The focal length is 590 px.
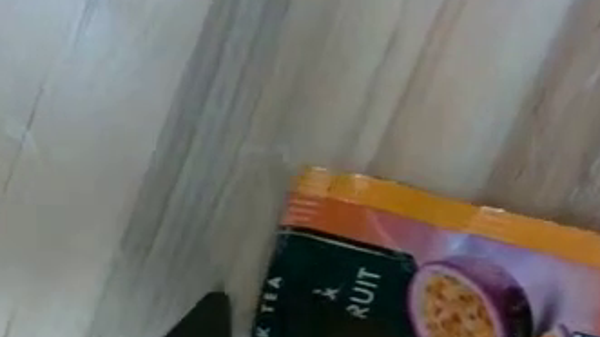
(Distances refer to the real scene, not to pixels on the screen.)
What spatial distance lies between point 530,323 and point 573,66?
0.139 ft

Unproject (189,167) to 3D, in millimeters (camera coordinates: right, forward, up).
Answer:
(-18, 92, 0)

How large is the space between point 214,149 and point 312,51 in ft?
0.068

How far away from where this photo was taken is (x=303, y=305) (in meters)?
0.098

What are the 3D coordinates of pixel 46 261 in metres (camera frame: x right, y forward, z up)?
(-0.042, 0.093, -0.015)

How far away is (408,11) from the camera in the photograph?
9.1cm

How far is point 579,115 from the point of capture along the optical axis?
99 millimetres

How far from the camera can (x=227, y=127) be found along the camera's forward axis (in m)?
0.091

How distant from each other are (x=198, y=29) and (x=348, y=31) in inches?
0.87

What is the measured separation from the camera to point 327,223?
0.095 metres

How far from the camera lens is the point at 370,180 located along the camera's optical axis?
0.309 ft

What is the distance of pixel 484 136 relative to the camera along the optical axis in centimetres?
9.6

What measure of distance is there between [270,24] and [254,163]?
0.82 inches

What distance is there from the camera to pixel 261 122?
0.091 meters

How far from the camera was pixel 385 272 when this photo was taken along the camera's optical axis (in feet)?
0.321

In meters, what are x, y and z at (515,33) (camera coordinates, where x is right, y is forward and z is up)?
(0.031, 0.094, 0.020)

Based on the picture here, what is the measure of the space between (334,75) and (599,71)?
0.041 m

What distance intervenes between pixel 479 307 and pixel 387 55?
45 mm
